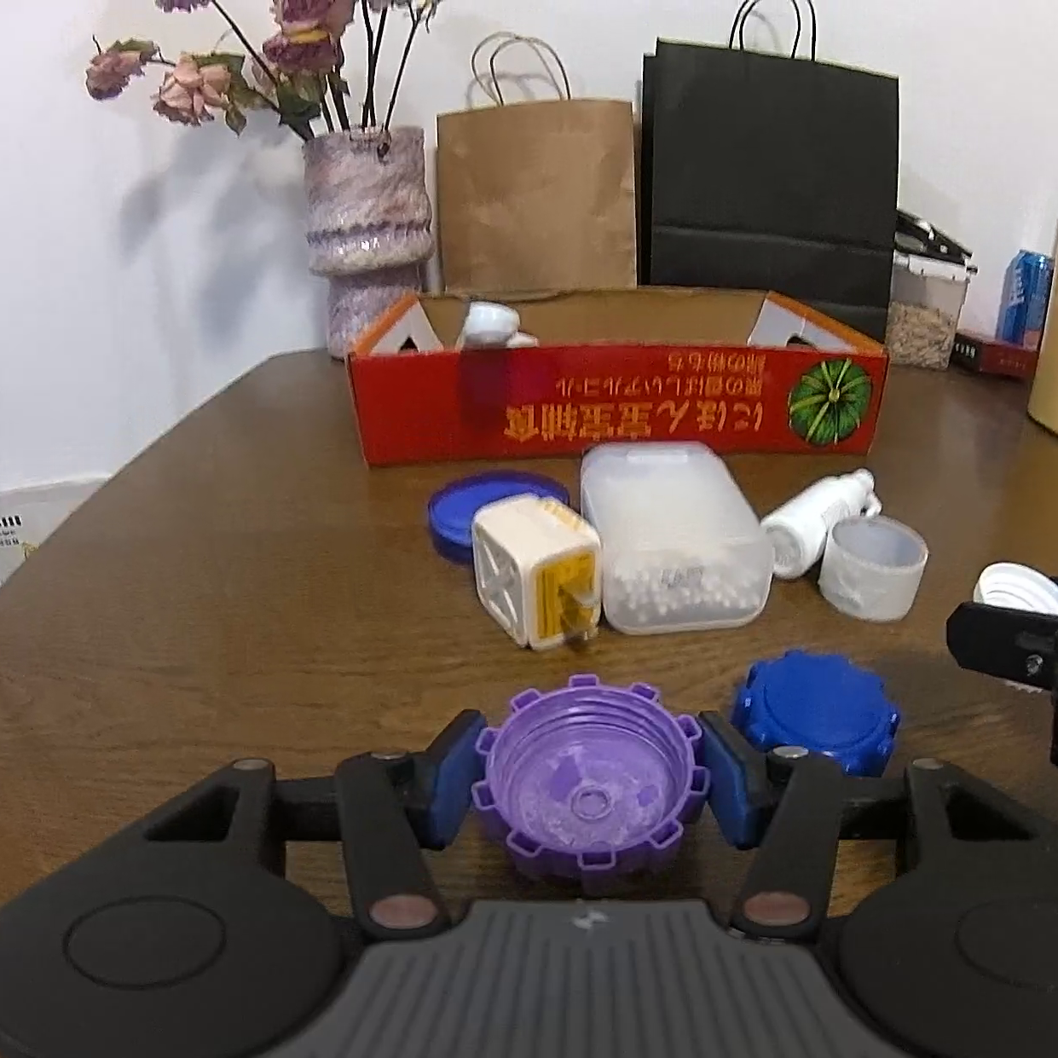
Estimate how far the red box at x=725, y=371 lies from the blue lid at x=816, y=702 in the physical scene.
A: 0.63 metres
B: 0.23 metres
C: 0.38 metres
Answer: B
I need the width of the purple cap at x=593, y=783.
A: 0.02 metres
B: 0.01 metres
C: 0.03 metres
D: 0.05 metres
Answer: D
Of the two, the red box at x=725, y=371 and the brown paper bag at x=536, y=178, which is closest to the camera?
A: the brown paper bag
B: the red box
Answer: B
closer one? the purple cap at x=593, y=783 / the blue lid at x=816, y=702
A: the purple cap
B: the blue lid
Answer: A
